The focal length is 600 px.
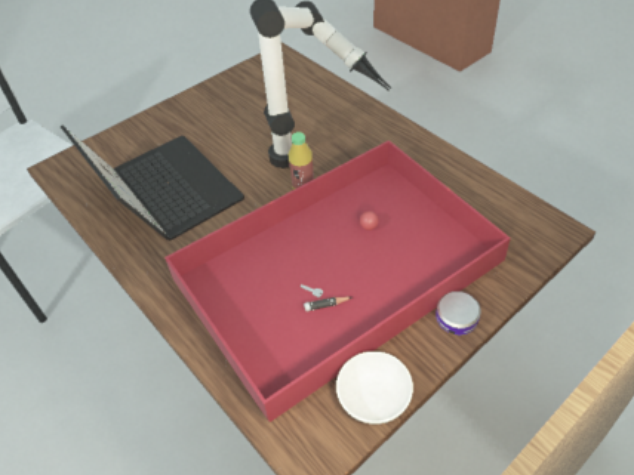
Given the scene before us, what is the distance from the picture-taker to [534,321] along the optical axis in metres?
2.033

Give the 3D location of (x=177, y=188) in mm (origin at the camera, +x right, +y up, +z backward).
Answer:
(-343, 121, -1487)

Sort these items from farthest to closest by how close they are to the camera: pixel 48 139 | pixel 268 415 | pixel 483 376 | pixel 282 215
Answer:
pixel 48 139
pixel 483 376
pixel 282 215
pixel 268 415

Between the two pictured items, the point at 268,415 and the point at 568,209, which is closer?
the point at 268,415

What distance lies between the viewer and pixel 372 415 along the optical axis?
3.571 ft

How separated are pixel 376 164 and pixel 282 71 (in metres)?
0.334

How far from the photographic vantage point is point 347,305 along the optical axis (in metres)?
1.244

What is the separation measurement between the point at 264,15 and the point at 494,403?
1.335 m

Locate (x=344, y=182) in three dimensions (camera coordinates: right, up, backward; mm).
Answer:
(67, 134, -1455)

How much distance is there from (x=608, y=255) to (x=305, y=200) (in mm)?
1363

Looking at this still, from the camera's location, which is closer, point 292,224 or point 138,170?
point 292,224

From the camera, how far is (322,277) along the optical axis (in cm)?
129.5

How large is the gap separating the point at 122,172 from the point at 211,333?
562 millimetres

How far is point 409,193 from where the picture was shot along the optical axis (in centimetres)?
144.0

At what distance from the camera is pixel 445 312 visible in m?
1.179

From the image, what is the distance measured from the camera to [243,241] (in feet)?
4.508

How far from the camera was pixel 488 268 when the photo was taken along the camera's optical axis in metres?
1.266
